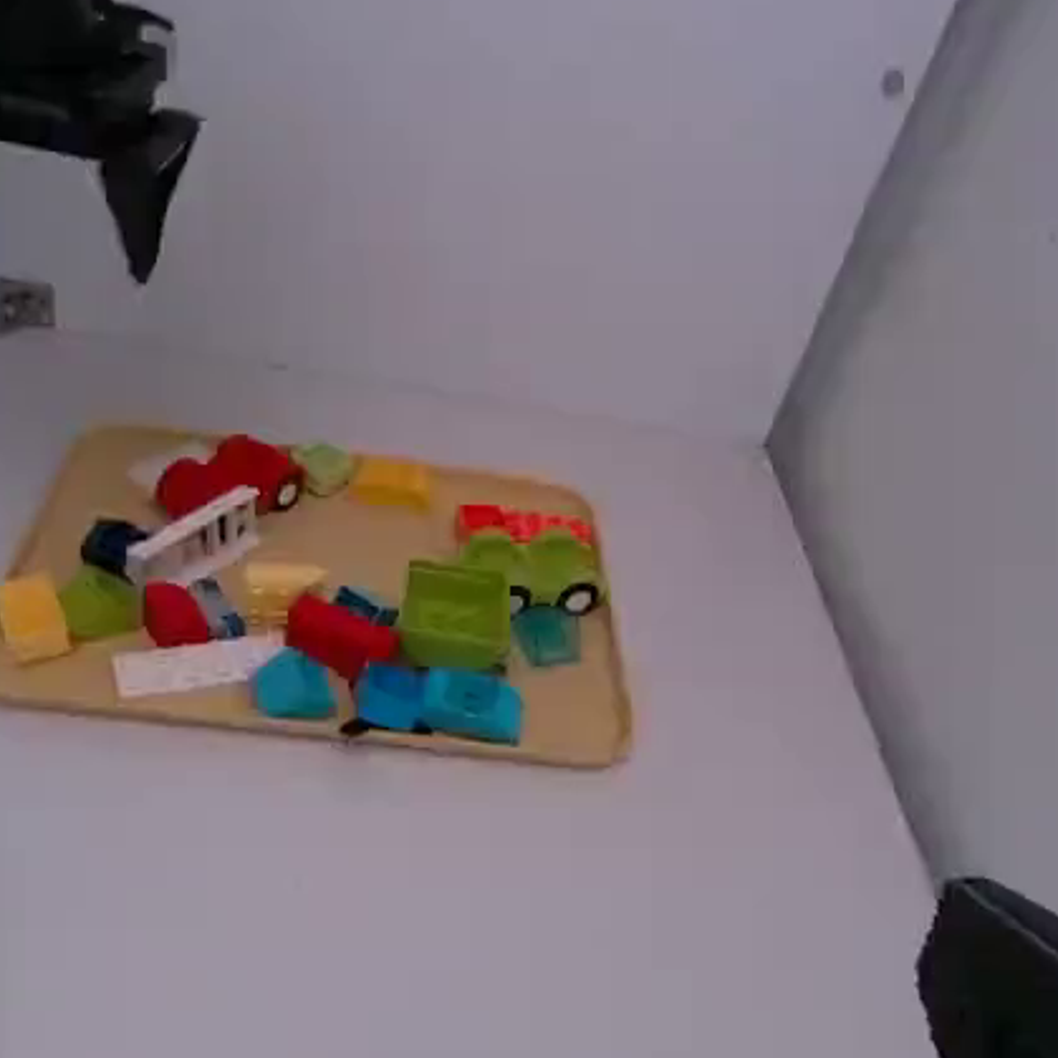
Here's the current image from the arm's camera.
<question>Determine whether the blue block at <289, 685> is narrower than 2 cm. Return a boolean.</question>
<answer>false</answer>
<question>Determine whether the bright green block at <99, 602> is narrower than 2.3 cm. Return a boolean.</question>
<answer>false</answer>
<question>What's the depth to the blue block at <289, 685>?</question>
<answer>54.4 cm</answer>
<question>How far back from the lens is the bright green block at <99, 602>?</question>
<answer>56.3 cm</answer>
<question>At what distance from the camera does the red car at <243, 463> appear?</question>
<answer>67.7 cm</answer>
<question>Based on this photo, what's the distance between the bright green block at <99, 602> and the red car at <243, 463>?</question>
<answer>15.8 cm</answer>
